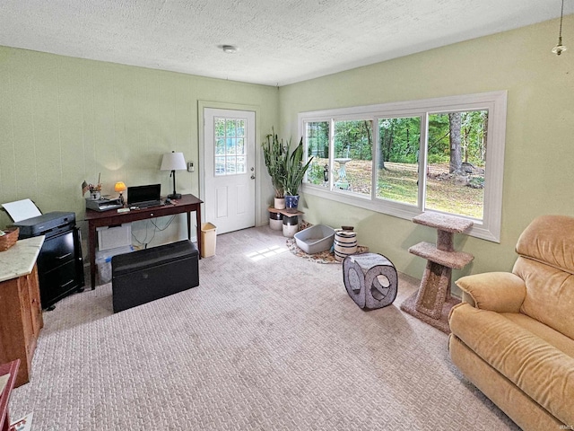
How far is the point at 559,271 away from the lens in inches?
81.0

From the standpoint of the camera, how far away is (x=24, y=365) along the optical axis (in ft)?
6.53

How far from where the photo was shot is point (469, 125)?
3.01m

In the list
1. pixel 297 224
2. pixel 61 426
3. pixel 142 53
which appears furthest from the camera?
pixel 297 224

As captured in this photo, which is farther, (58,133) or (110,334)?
(58,133)

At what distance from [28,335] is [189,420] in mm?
1260

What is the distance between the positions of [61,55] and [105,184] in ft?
4.68

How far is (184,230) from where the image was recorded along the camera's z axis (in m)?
4.69

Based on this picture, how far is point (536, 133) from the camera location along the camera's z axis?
8.34 ft

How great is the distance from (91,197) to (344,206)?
3.10 m

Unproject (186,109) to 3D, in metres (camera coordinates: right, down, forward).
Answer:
(-1.39, -1.45, 4.45)

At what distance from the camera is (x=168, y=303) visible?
9.93 feet

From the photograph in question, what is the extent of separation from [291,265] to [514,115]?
2.66 meters

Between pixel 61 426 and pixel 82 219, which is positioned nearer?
pixel 61 426

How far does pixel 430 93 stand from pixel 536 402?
2.70 m

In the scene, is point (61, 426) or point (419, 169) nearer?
point (61, 426)

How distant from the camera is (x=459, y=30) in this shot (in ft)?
8.92

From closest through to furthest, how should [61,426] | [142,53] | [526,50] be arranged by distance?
[61,426] → [526,50] → [142,53]

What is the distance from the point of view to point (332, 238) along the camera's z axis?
438 centimetres

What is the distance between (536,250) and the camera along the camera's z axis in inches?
86.2

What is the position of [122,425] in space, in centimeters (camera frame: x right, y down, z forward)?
(-88, 112, 173)

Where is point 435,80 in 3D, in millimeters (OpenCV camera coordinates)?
(1453, -1321, 3162)

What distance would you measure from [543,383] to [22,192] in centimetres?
449
